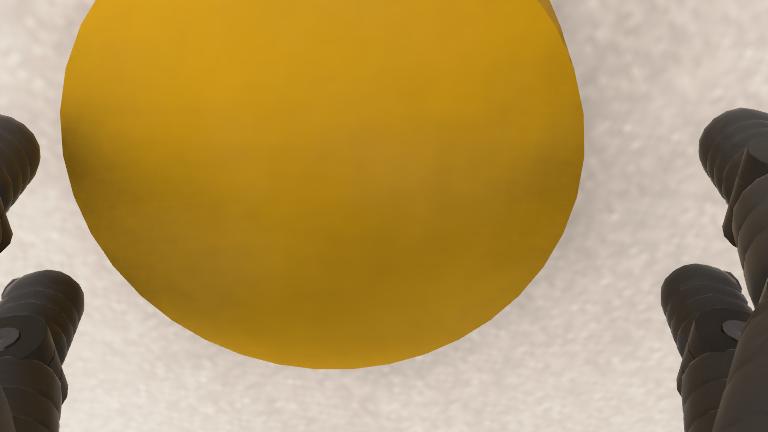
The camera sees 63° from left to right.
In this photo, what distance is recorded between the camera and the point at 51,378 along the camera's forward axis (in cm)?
11.7

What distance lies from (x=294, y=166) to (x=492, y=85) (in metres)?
0.040

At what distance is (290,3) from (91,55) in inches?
1.63

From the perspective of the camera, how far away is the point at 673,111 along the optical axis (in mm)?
176

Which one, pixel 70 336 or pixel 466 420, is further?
pixel 466 420

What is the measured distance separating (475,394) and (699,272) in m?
0.110

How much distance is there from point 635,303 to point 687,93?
0.072 meters

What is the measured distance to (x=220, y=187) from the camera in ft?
0.393

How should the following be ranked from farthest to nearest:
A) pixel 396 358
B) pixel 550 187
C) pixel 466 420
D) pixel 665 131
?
pixel 466 420 → pixel 665 131 → pixel 396 358 → pixel 550 187

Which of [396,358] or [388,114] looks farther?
[396,358]

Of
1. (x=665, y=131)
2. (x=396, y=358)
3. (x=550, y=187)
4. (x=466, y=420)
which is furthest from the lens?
(x=466, y=420)

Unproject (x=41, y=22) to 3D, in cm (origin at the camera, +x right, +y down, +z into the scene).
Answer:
(-8.8, -5.0, 16.3)

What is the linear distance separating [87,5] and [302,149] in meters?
0.086

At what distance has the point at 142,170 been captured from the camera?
122 mm

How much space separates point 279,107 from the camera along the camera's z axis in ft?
0.370

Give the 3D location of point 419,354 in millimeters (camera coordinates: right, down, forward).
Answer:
(9, 35, 159)

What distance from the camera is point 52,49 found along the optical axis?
0.166m

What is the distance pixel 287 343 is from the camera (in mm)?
146

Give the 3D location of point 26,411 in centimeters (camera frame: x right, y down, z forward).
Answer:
(-6.0, 3.3, 10.6)

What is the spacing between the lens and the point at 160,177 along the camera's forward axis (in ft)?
0.400

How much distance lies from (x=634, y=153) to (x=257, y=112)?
0.118 m

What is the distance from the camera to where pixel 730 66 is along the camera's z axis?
17.0 centimetres
